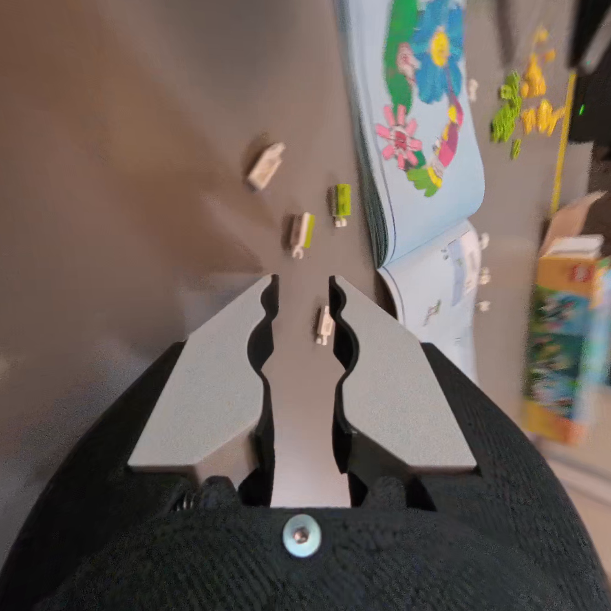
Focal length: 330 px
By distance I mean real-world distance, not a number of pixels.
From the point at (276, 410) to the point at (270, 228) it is 9.4 centimetres.
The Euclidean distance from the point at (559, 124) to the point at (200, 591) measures 54.5 centimetres.
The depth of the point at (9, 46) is 9.0 centimetres.
